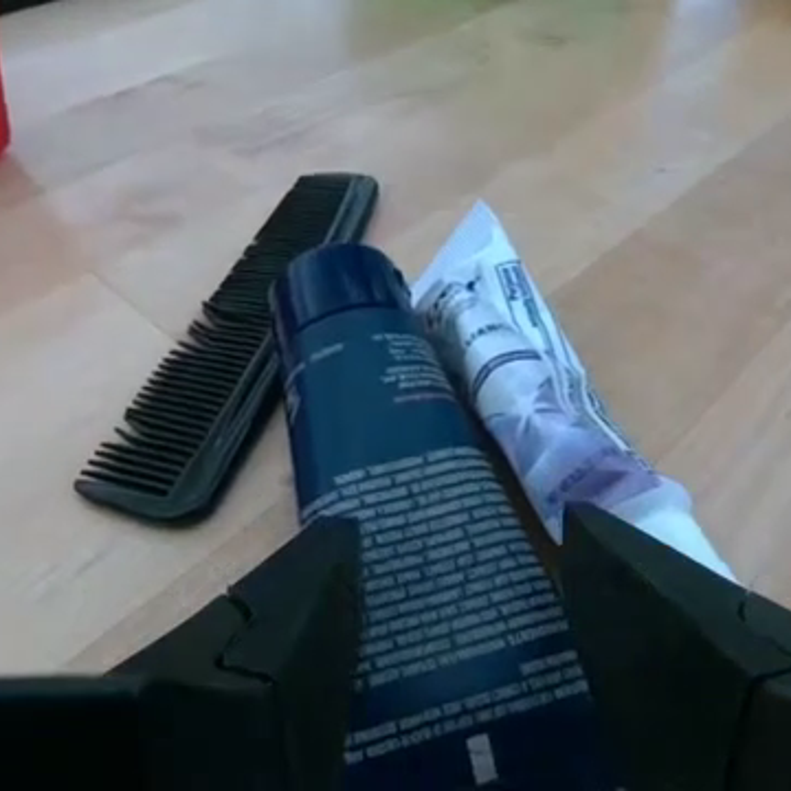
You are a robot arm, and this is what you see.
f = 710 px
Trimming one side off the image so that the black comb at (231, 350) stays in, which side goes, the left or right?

Right.

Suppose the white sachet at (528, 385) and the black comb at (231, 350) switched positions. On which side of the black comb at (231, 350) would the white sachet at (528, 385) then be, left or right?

Left.

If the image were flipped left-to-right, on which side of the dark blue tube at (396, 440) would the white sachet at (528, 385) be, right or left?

Left.

